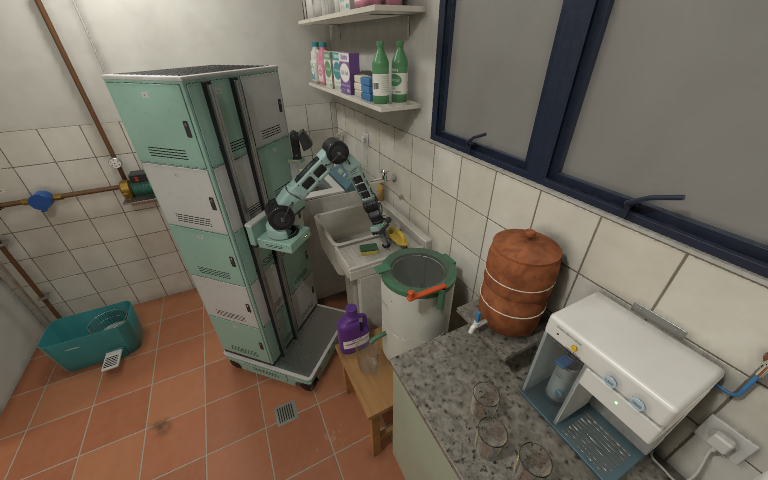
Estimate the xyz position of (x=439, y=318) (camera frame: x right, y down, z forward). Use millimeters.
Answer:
(240, 340, 1345)

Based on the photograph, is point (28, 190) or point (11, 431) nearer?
point (11, 431)

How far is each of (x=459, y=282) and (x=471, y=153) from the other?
648 millimetres

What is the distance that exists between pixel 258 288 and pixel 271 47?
1677 mm

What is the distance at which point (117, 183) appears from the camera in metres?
2.120

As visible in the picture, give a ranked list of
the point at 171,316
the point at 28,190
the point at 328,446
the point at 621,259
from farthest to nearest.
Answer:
the point at 171,316 > the point at 28,190 > the point at 328,446 > the point at 621,259

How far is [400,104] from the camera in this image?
145.9cm

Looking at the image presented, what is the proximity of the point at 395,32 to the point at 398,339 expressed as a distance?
147.3 cm

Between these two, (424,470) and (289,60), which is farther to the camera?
(289,60)

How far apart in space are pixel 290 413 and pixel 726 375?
6.067 ft

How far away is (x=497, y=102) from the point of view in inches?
43.44

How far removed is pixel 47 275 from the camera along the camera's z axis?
2.192 meters

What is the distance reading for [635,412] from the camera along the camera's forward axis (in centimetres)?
69.2

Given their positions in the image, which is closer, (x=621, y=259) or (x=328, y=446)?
(x=621, y=259)

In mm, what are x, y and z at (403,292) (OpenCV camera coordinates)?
(78, 211, 1249)

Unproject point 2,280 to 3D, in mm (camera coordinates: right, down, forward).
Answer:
(-2562, 272, 2088)

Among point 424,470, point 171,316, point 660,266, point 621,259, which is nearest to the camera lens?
point 660,266

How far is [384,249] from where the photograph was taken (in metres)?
1.699

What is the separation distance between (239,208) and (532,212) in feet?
3.884

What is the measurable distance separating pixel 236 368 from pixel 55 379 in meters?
1.143

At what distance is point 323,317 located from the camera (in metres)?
2.211

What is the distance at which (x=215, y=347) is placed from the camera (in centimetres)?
219.8

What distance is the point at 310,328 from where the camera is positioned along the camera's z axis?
6.981 ft
